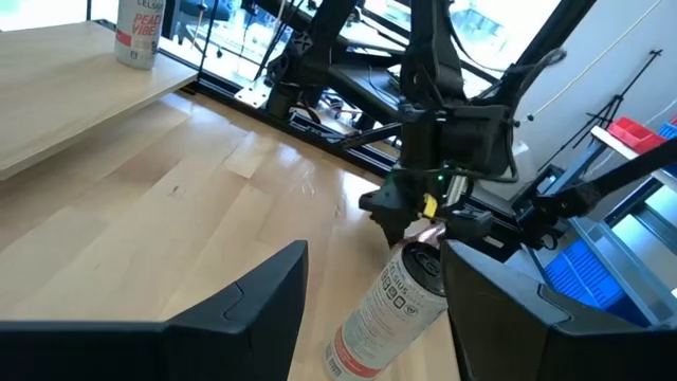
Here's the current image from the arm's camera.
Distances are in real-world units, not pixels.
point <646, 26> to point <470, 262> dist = 412.7 cm.
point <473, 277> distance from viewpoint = 8.3 cm.
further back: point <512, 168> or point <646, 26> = Point <646, 26>.
